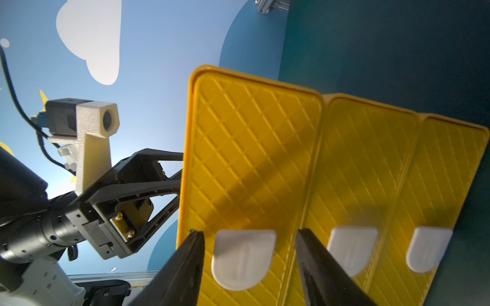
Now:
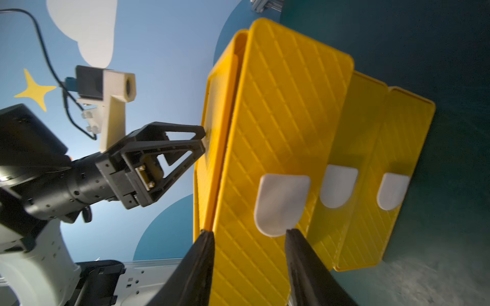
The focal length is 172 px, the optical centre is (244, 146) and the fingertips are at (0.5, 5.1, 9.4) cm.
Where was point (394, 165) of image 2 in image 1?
[430, 213]
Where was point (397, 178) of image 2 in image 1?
[434, 232]
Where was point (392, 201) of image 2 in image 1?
[427, 262]
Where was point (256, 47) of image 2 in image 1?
[203, 102]
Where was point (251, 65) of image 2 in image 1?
[199, 121]
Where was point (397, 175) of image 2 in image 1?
[434, 229]
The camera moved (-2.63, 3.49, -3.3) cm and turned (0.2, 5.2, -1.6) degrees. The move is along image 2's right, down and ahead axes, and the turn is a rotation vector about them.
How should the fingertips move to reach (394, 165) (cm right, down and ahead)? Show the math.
In image 1: (430, 213)
Lens distortion: small
Without the rotation = (430, 213) rotated by (-0.2, -5.2, 1.6) degrees = (398, 212)
Shift in y = 212 − 165 = 47 px
Pixels from centre = 212 − 146 = 66 px
Depth = (focal length × move down − pixels from centre × move ahead) ÷ shift = (172 × 3.49 − 66 × (-3.3)) ÷ 47 = (600.28 − (-217.8)) ÷ 47 = 818.08 ÷ 47 = 17.4 cm
Right of the camera ≈ 15.3 cm
Down from the camera ≈ 1.8 cm
From the fingertips = (right, down, depth) − fingertips = (15.3, 1.8, 17.4) − (0.5, 5.1, 9.4) = (14.8, -3.3, 8.0) cm
Between the fingers? no
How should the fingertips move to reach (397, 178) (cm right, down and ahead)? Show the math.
In image 1: (434, 232)
Lens distortion: small
Without the rotation = (434, 232) rotated by (-0.2, -5.2, 1.6) degrees = (401, 230)
Shift in y = 230 − 178 = 52 px
Pixels from centre = 230 − 146 = 84 px
Depth = (focal length × move down − pixels from centre × move ahead) ÷ shift = (172 × 3.49 − 84 × (-3.3)) ÷ 52 = (600.28 − (-277.2)) ÷ 52 = 877.48 ÷ 52 = 16.9 cm
Right of the camera ≈ 15.1 cm
Down from the camera ≈ 2.9 cm
From the fingertips = (right, down, depth) − fingertips = (15.1, 2.9, 16.9) − (0.5, 5.1, 9.4) = (14.6, -2.2, 7.5) cm
Between the fingers? no
